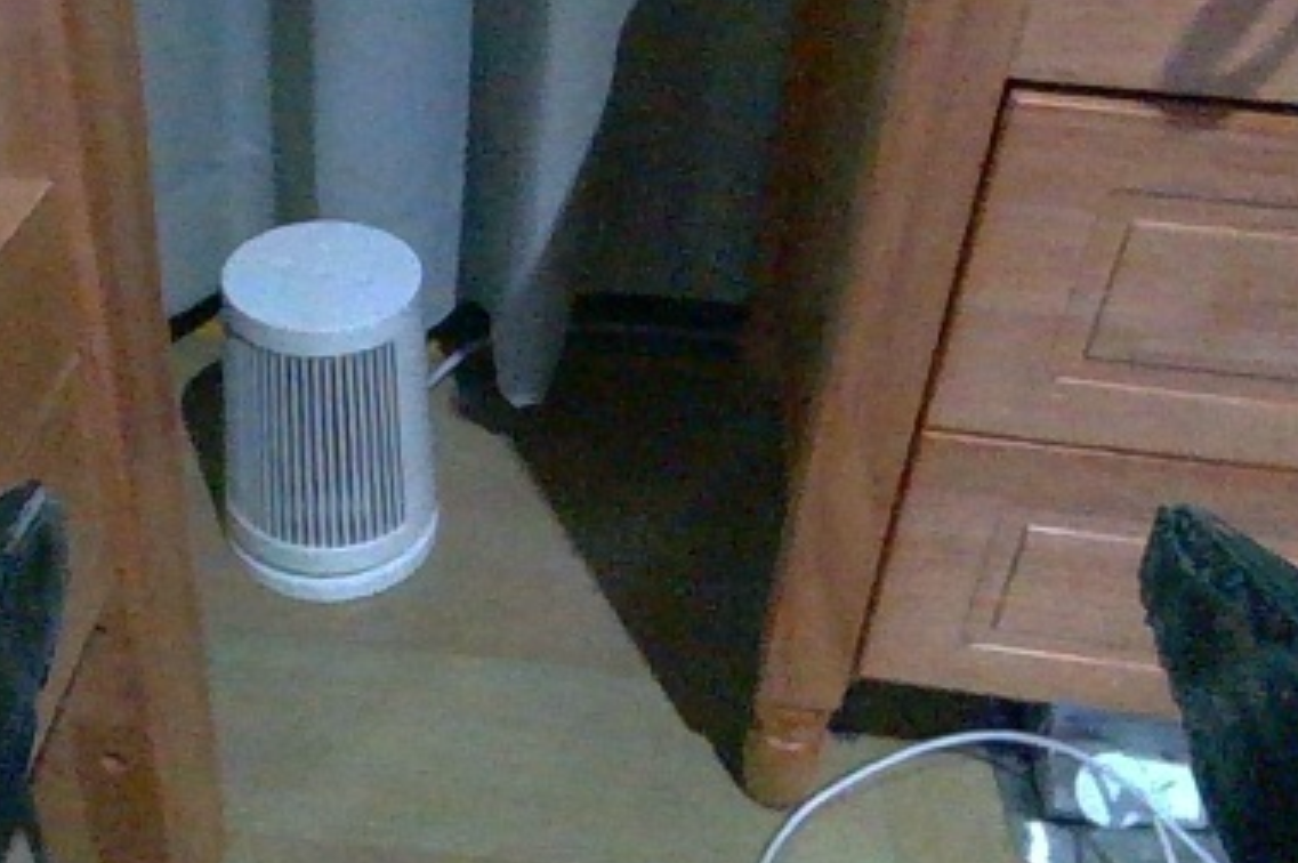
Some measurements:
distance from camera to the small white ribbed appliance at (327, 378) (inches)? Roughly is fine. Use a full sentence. From the lens, the small white ribbed appliance at (327, 378) is about 30 inches away.
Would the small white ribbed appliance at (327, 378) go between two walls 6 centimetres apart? nope
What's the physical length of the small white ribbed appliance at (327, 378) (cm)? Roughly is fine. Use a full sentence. Measured along its longest side, the small white ribbed appliance at (327, 378) is about 23 centimetres.
